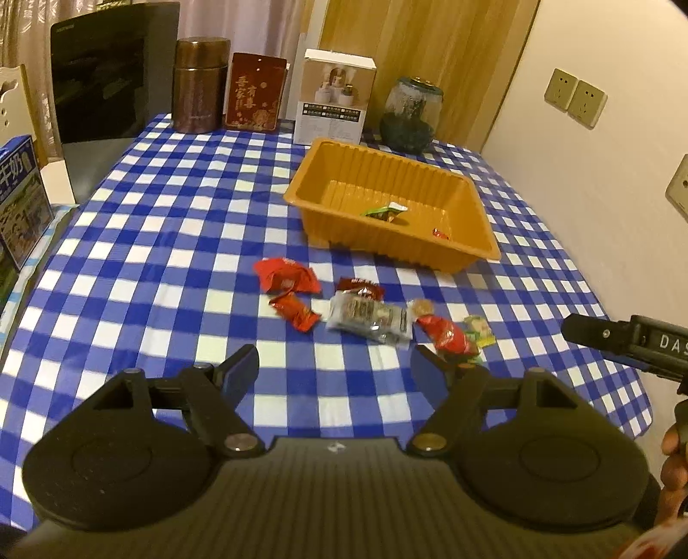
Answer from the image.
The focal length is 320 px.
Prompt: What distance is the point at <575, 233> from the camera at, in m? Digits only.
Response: 0.52

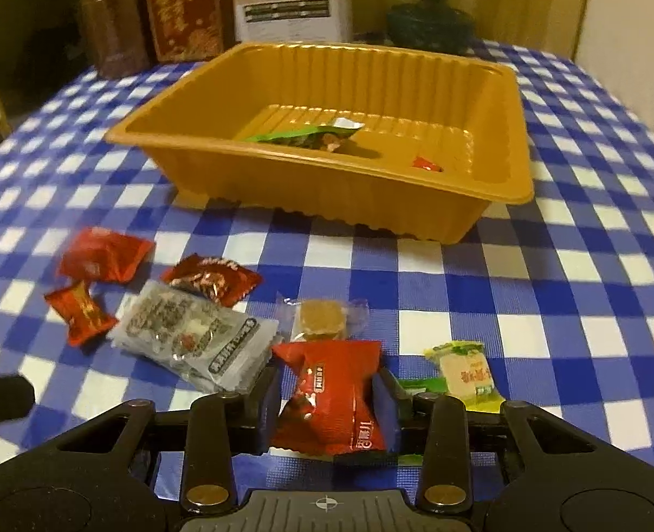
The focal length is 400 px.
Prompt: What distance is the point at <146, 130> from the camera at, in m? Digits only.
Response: 0.27

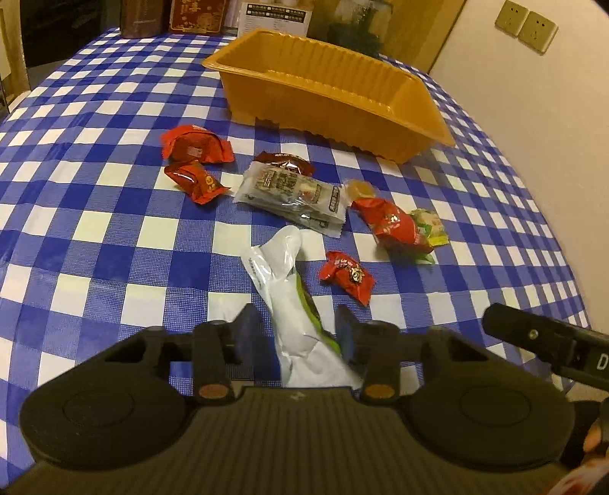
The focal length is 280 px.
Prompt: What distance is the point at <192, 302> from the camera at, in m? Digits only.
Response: 0.17

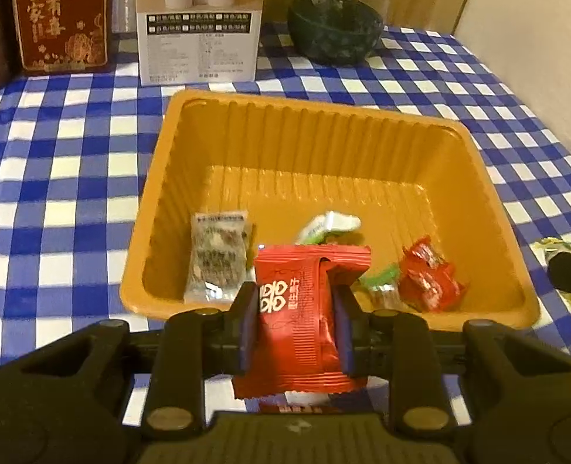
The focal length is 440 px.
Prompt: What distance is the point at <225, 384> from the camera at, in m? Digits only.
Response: 0.28

